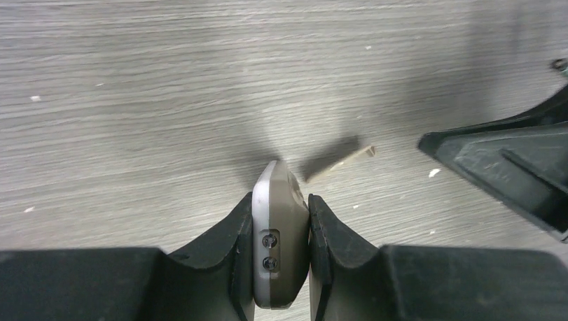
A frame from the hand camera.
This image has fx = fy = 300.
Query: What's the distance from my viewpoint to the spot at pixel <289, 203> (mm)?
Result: 106
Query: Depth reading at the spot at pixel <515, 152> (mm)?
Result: 169
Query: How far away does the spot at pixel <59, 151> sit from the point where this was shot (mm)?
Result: 194
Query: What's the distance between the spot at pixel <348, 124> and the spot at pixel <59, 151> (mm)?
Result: 203
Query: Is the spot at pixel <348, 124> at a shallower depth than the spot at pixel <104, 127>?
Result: no
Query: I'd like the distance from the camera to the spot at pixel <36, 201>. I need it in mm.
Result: 197
